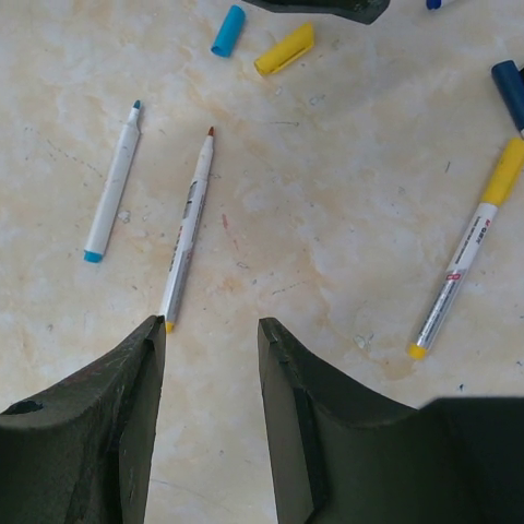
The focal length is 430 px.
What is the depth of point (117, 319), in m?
0.281
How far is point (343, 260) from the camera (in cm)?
26.5
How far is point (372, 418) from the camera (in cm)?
6.6
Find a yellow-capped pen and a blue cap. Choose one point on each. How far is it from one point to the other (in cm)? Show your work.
Yellow-capped pen: pixel (513, 158), depth: about 24.6 cm
Blue cap: pixel (505, 75), depth: about 25.0 cm
Offset in the image plane: about 5.0 cm
Depth offset = 25.0 - 24.6 = 0.4 cm
Distance = sqrt(offset in the image plane^2 + depth offset^2) = sqrt(5.0^2 + 0.4^2) = 5.0 cm
